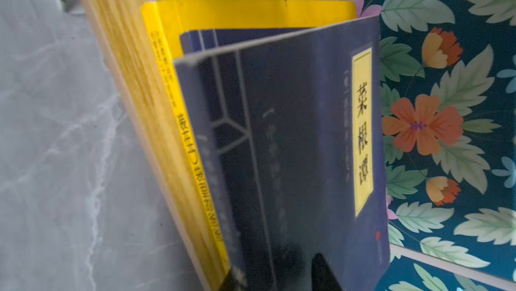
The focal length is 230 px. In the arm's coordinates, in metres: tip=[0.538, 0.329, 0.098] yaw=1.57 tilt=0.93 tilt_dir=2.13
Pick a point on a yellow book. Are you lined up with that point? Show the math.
Yellow book: at (255, 13)
Where the gripper would land if lowered straight down: (276, 265)
Offset right in the image: about 0.006 m (as if seen from straight overhead; perspective puts the point's pixel left of the landing spot)
Offset up in the image: about 0.103 m
Image right, in the arm's axes = (cos(yaw), sin(yaw)) = (cos(1.57), sin(1.57)) = (0.001, 1.000)
Image up, in the arm's axes = (-sin(yaw), cos(yaw)) = (-1.000, 0.001)
Move = offset right * image right + offset up * image up = 0.006 * (0.001, 1.000) + 0.103 * (-1.000, 0.001) = (-0.103, 0.006) m
New position = tip + move = (0.538, 0.329) + (-0.103, 0.006) = (0.435, 0.335) m
Distance to move = sqrt((-0.103)^2 + 0.006^2) = 0.103 m
Lined up (within 0.02 m)? 0.103 >= 0.02, so no
